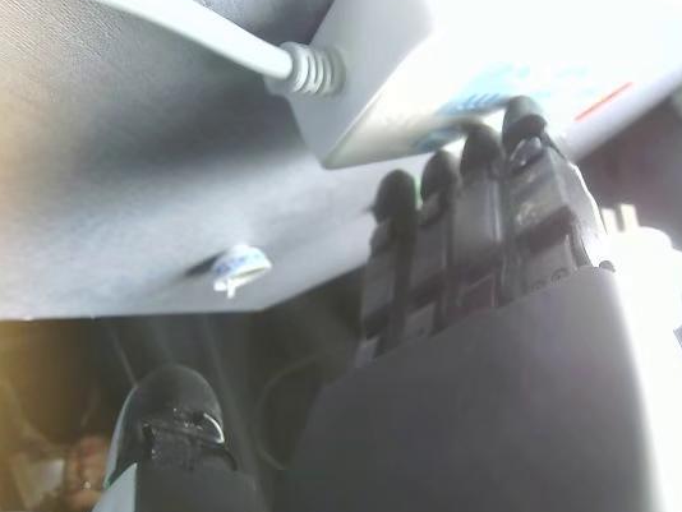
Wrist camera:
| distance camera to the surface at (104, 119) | 0.130 m |
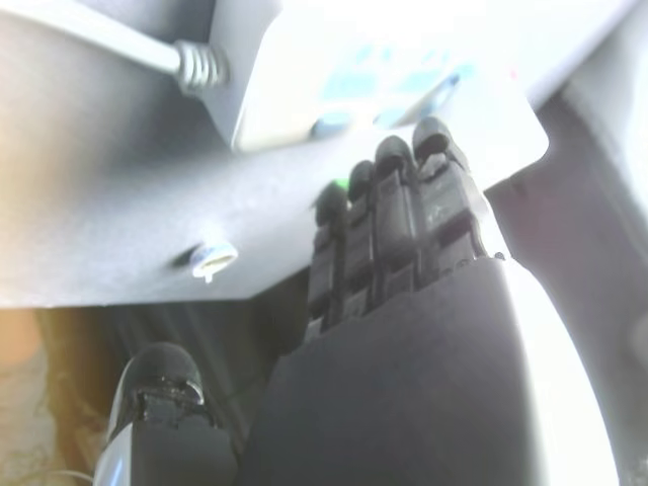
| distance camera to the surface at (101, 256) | 0.225 m |
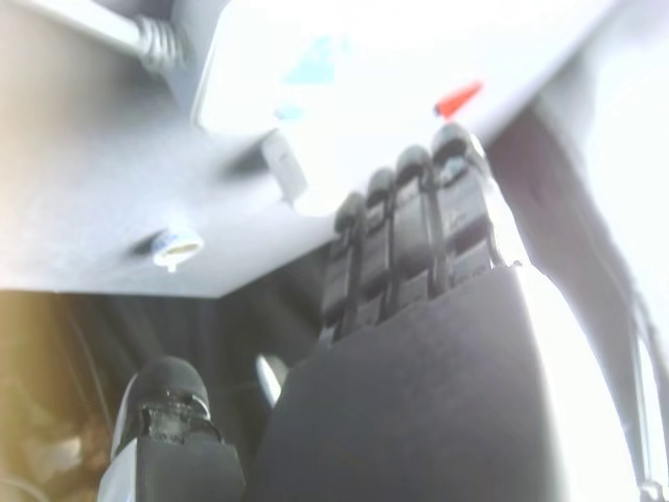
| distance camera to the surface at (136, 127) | 0.173 m |
